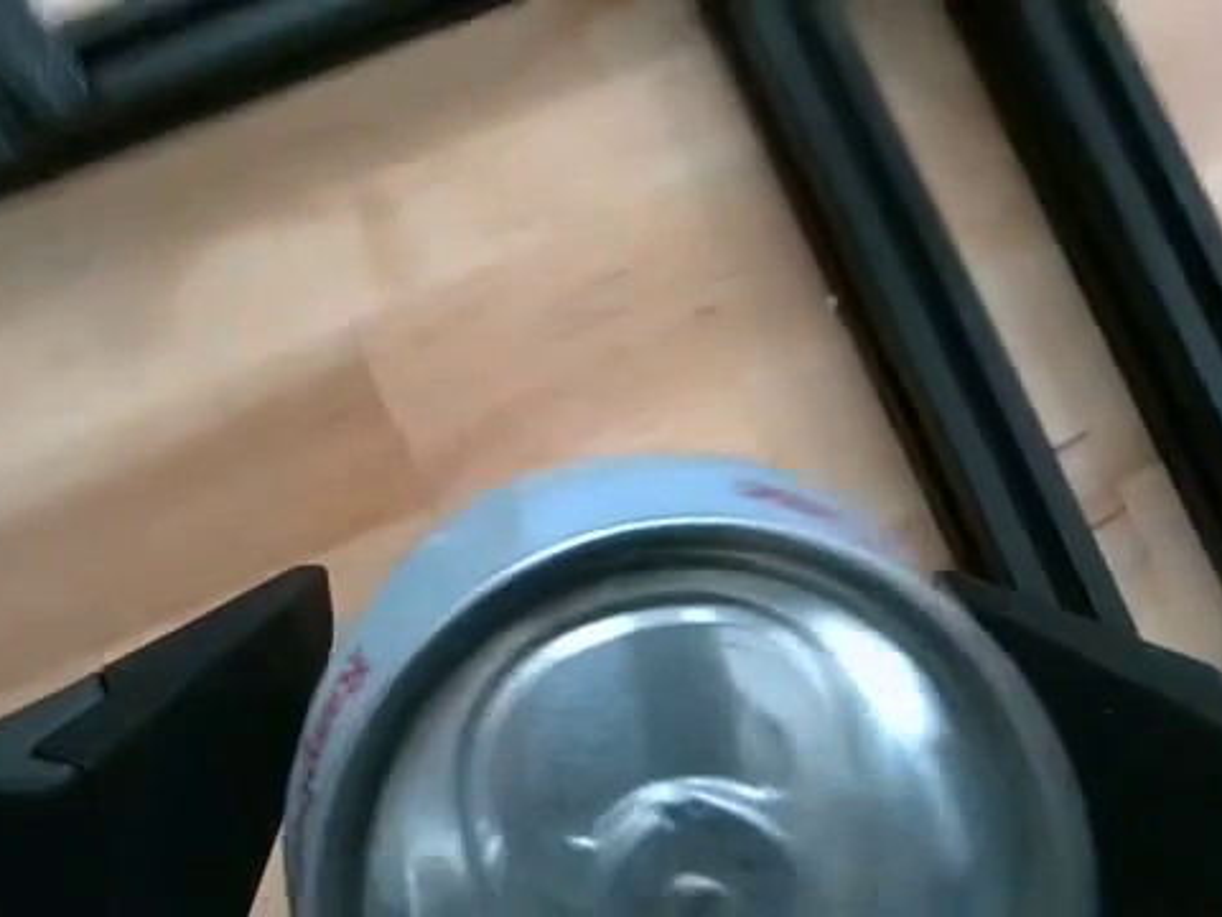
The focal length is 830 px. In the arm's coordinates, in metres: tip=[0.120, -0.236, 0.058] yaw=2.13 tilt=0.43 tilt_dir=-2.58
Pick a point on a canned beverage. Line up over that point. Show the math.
Canned beverage: pixel (668, 711)
Where the gripper would land: (648, 598)
Gap right in the picture ≈ -0.002 m
Gap up in the picture ≈ -0.005 m
Picture right, in the arm's axes = (cos(yaw), sin(yaw)) = (cos(2.13), sin(2.13)) = (-0.531, 0.848)
Picture up, in the arm's axes = (-sin(yaw), cos(yaw)) = (-0.848, -0.531)
Move = gap right · picture right + gap up · picture up = -0.002 · (-0.531, 0.848) + (-0.005) · (-0.848, -0.531) = (0.005, 0.001) m
Target = tip + move = (0.120, -0.236) + (0.005, 0.001) = (0.125, -0.235) m
Length of the move = √(0.005² + 0.001²) = 0.005 m
Lined up before the move (within 0.02 m)? 0.005 < 0.02, so yes
